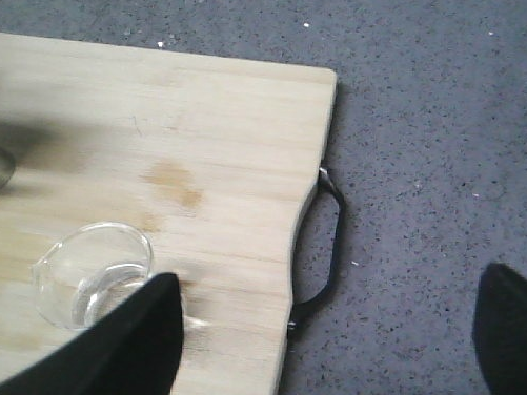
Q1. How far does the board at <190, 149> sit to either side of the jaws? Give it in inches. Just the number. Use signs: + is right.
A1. -4

